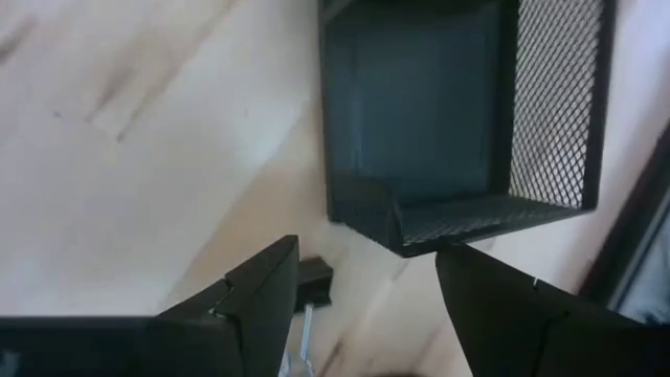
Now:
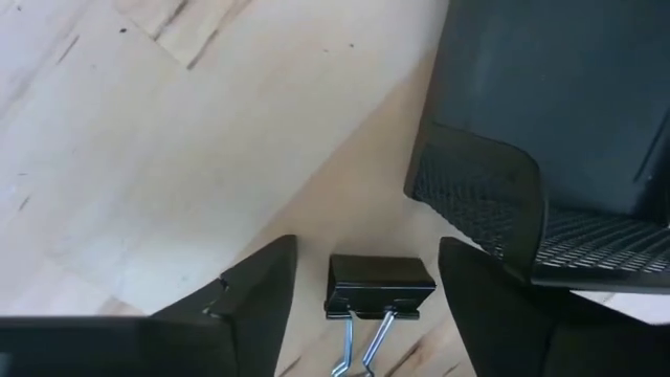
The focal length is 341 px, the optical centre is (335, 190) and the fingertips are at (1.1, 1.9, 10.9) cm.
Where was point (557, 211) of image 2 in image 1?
[435, 203]
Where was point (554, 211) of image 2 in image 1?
[432, 204]
